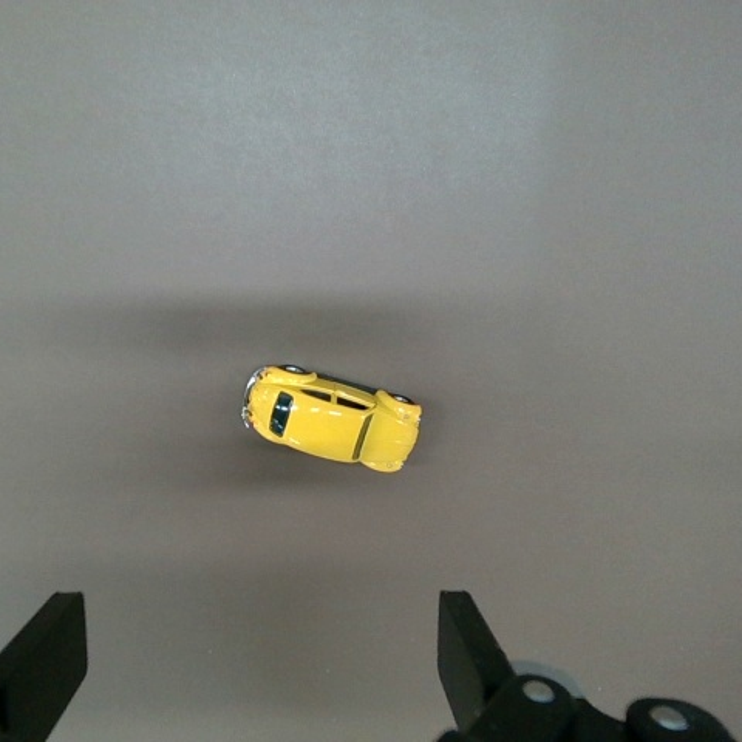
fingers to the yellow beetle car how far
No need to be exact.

186 millimeters away.

